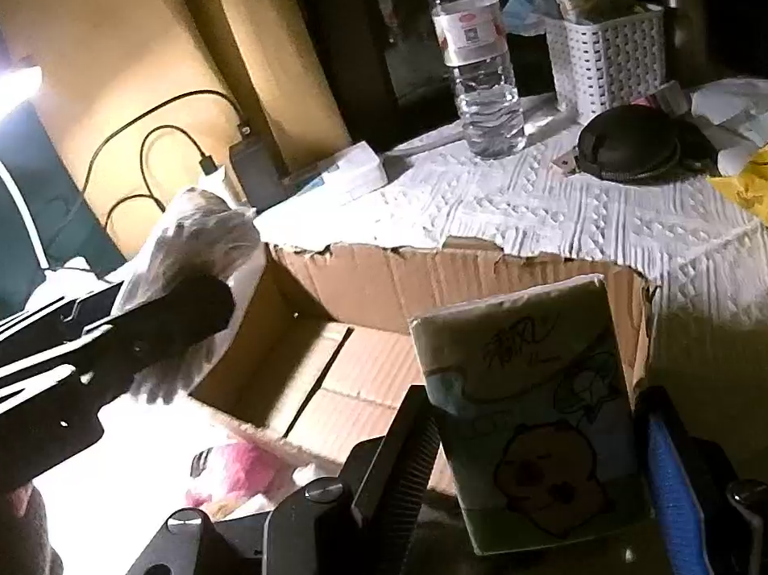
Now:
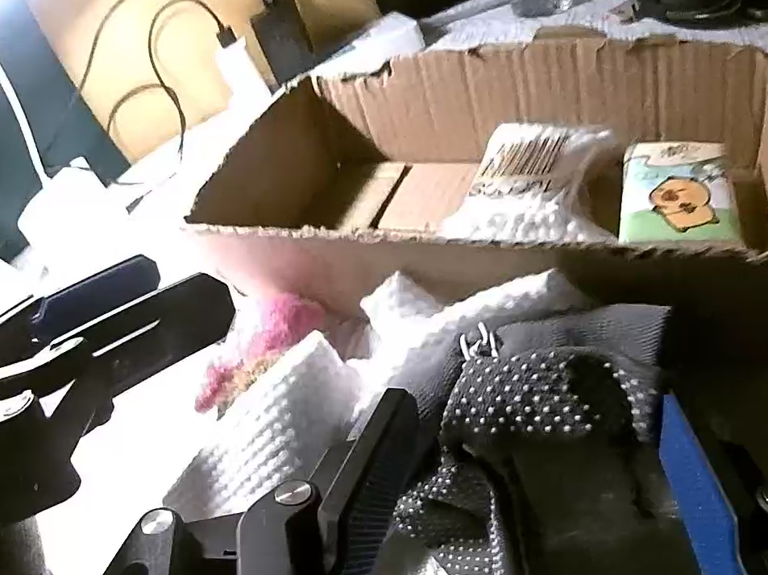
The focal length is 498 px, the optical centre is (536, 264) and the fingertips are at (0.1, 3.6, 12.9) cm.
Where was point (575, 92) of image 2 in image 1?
[478, 292]
